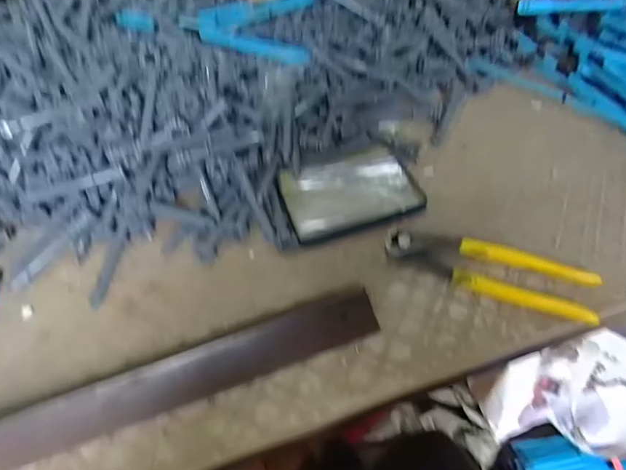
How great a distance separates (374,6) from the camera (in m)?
0.56

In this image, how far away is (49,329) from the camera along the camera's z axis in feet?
1.22

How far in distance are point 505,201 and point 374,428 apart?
686 mm

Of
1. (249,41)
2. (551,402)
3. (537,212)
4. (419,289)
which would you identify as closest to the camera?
(419,289)

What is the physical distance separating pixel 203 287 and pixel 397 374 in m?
0.18

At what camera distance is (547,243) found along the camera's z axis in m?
0.39

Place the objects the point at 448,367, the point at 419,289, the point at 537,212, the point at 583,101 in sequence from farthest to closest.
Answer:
the point at 583,101 → the point at 537,212 → the point at 419,289 → the point at 448,367

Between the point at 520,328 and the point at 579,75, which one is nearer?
the point at 520,328

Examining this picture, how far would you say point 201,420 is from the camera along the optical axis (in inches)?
12.37

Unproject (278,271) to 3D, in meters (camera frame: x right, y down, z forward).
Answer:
(-0.030, 0.032, 0.390)

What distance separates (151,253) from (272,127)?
18.0cm

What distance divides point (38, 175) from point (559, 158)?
0.52 metres

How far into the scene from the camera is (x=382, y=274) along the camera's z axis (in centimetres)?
37.5

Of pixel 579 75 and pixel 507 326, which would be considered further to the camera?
pixel 579 75

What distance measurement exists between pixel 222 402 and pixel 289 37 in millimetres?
415

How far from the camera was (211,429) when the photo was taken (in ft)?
1.01

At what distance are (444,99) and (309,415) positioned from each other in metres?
0.37

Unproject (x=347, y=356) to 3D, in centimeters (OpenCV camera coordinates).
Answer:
(2.6, 9.2, 33.4)

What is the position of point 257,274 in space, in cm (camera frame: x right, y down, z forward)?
(-4.9, 3.5, 39.2)

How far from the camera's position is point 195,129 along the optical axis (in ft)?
1.47

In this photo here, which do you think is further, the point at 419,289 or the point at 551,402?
the point at 551,402

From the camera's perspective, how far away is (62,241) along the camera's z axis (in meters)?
0.42

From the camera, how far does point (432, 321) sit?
348 millimetres
